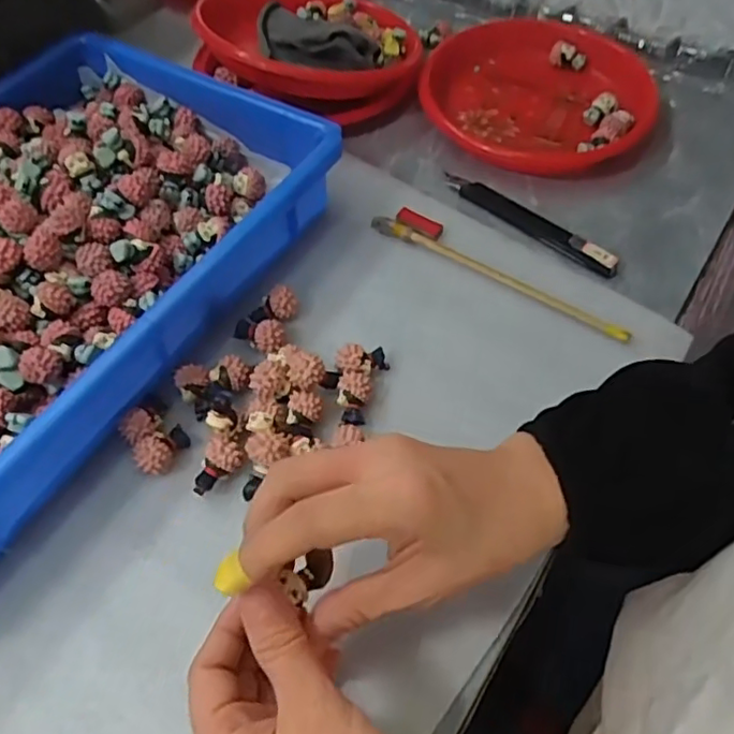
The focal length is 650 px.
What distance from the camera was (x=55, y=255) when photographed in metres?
0.359

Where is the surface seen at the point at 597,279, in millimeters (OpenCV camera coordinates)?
(151, -57, 425)

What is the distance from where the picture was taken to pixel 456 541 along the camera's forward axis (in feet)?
0.794

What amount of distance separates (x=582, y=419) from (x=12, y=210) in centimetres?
32.5

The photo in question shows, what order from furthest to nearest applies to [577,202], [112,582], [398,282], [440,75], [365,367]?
[440,75] → [577,202] → [398,282] → [365,367] → [112,582]

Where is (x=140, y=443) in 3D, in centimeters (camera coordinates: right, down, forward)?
(-12.0, 4.0, 34.1)

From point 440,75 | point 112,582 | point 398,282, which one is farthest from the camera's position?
point 440,75

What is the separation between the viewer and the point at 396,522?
22.8 centimetres

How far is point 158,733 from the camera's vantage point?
0.926ft

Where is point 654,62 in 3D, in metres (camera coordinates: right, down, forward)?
(0.249, -0.264, 0.561)

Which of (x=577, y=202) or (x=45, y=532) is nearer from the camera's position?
(x=45, y=532)

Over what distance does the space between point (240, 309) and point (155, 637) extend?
194 mm

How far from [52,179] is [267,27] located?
214 millimetres

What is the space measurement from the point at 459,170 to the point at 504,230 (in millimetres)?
66

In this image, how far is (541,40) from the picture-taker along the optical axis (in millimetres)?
559

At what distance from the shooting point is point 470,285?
1.373 ft

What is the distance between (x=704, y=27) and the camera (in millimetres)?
538

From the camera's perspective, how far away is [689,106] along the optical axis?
533mm

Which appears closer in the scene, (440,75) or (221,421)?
(221,421)

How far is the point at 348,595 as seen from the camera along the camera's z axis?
0.255 m

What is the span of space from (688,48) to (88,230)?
0.503m

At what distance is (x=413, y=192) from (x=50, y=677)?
370 mm

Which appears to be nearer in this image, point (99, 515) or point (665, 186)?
point (99, 515)
